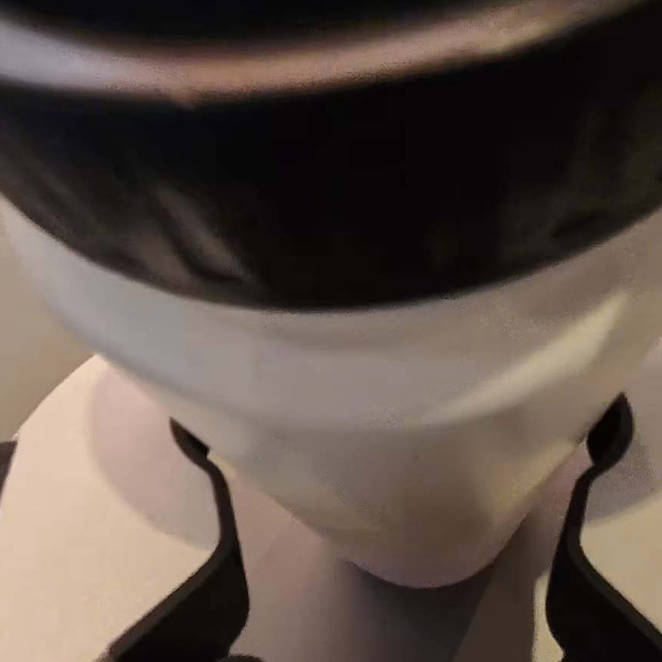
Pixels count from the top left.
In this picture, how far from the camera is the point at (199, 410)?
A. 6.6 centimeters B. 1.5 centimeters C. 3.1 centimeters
A

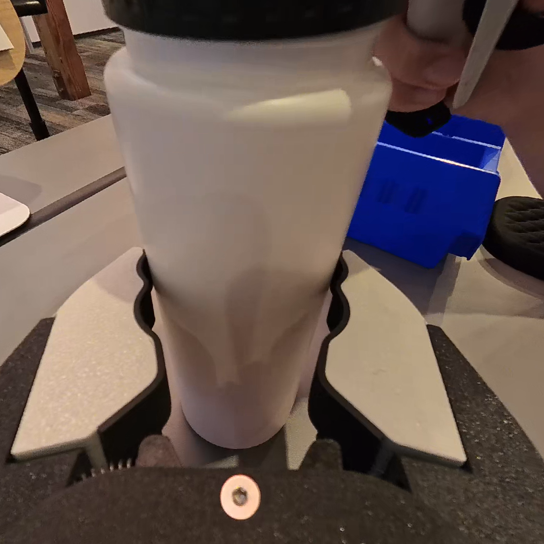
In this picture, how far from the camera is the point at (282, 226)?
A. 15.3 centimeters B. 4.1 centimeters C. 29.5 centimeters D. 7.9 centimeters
D

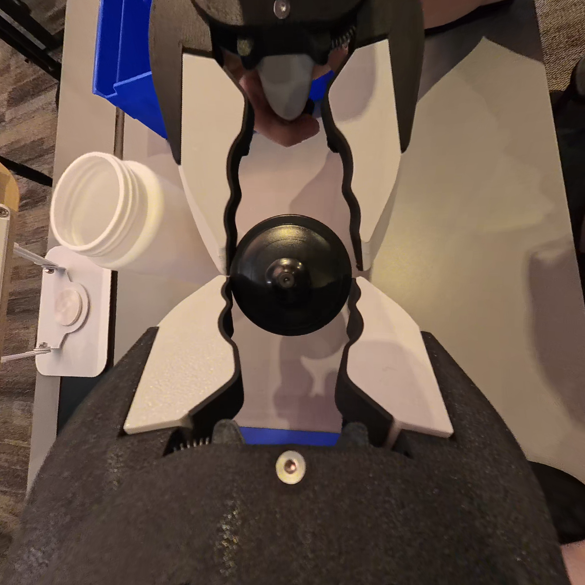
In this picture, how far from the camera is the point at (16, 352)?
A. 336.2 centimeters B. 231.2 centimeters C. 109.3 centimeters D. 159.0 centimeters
D

